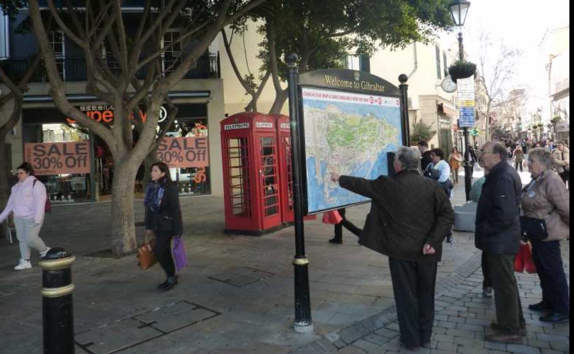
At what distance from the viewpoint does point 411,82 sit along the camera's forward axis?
86.7 feet

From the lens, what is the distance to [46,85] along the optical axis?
56.1ft

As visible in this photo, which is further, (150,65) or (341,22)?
(341,22)

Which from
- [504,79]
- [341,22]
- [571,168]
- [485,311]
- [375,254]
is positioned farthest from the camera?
[504,79]

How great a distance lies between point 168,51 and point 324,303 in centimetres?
1494

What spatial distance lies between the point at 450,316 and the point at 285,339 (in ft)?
6.21

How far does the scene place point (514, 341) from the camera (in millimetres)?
4090

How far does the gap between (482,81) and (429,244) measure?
33.9 meters

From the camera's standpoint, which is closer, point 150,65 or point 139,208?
point 150,65

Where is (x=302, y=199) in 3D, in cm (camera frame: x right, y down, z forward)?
(15, 22, 438)

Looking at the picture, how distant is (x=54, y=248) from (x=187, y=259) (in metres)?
4.49

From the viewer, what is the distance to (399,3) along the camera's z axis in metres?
11.1

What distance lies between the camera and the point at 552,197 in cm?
445

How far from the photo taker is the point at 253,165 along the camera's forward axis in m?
9.09

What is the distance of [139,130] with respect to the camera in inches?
425

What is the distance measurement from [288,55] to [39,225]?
5.24 metres

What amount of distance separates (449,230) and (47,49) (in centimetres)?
686

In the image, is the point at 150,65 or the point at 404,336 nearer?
the point at 404,336

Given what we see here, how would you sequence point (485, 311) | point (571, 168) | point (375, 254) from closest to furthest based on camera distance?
point (571, 168) → point (485, 311) → point (375, 254)

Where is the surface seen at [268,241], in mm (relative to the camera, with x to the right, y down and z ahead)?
(-350, 1236, 8805)

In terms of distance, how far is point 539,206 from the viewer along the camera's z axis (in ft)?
14.8

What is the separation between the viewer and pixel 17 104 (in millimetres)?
10094

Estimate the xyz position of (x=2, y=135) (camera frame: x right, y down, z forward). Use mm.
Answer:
(-6186, -895, 9938)
